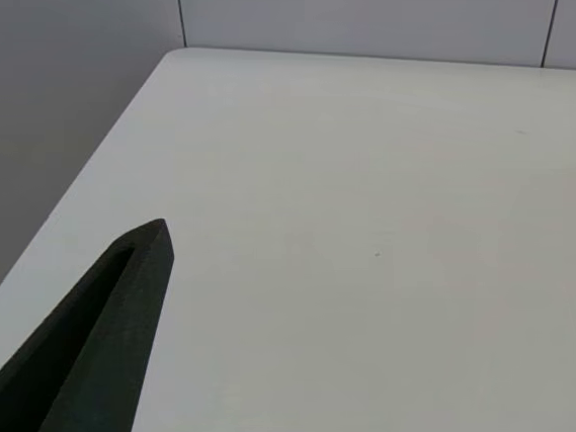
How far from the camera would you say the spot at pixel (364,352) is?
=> 0.386 m
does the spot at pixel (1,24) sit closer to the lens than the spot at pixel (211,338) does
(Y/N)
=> N
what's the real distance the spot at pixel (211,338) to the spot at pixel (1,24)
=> 0.505 m
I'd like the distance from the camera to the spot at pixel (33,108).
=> 0.799 m
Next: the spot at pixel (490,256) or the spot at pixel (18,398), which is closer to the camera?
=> the spot at pixel (18,398)
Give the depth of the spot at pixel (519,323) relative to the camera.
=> 0.401 m
